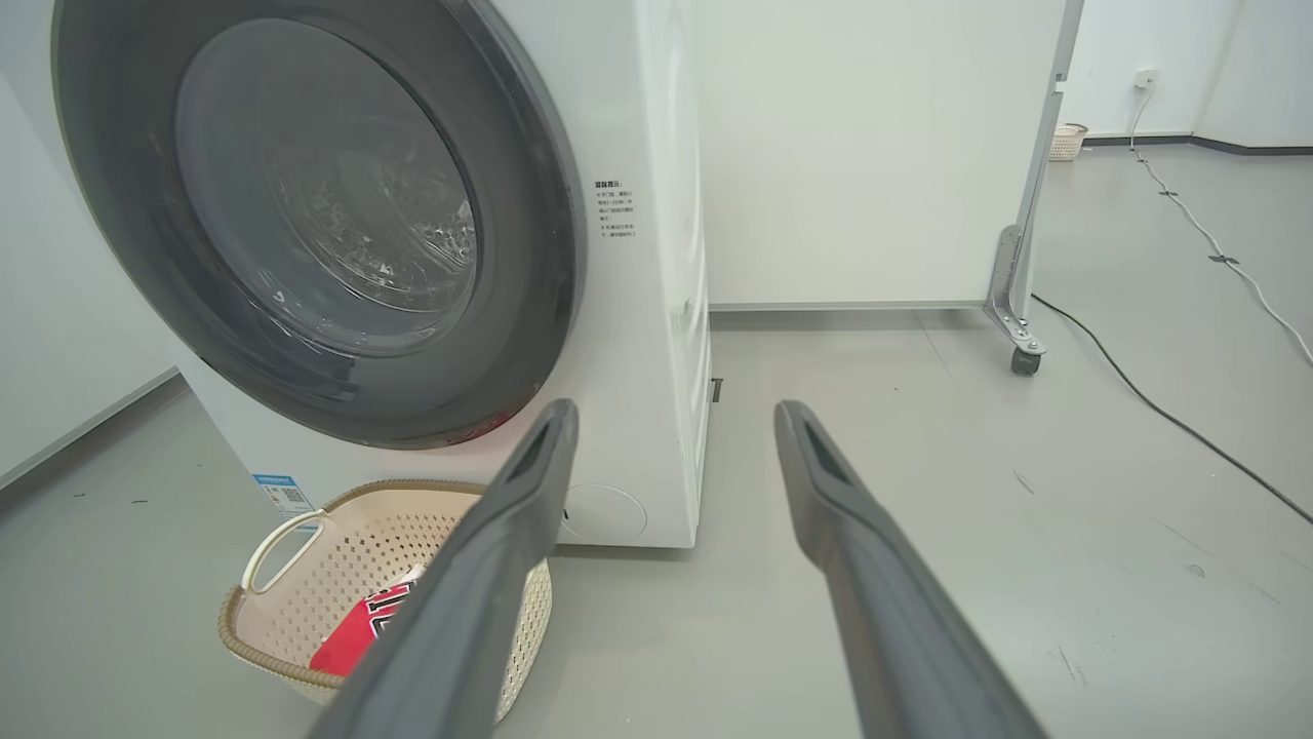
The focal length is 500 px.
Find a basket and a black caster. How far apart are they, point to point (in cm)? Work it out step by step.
Basket: at (390, 521), depth ≈ 62.3 cm
Black caster: at (1023, 360), depth ≈ 89.8 cm
Offset across the image ≈ 102.1 cm
Depth offset = 89.8 - 62.3 = 27.5 cm
Total distance = √(offset across the image² + depth offset²) = √(102.1² + 27.5²) = 105.7 cm
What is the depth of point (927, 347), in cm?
104.1
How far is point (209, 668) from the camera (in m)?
0.587
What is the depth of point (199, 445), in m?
1.038
